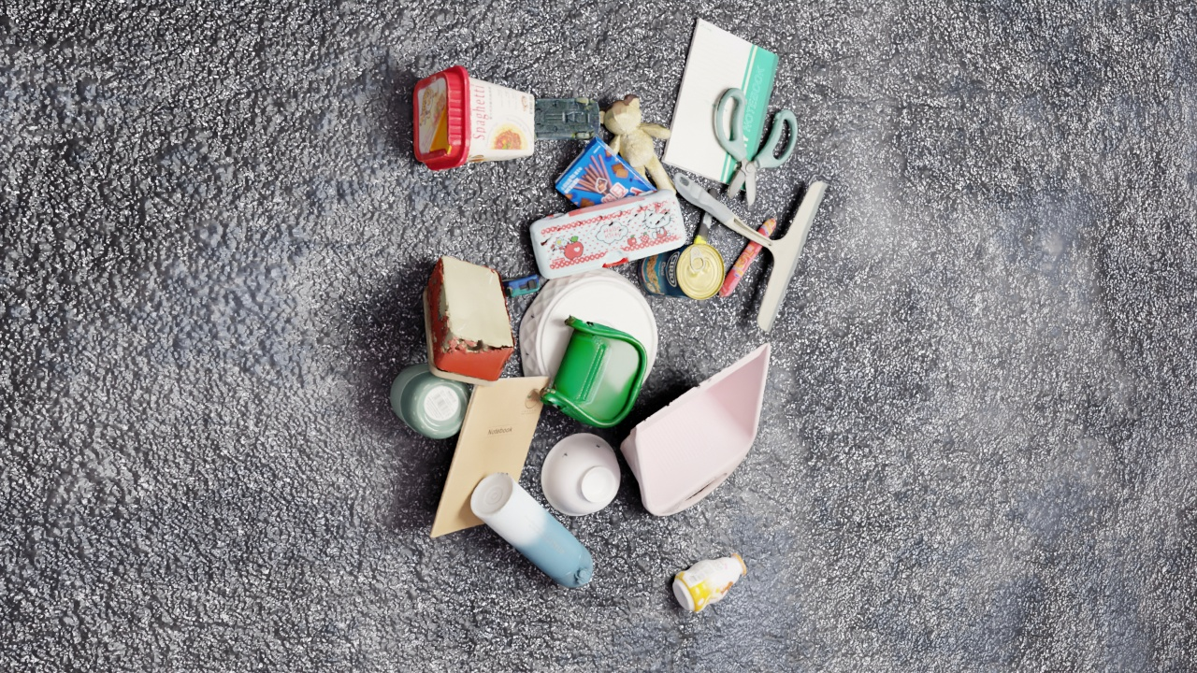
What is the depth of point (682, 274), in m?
1.145
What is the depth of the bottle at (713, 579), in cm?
127.7
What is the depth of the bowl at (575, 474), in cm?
118.0
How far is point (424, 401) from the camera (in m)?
1.024
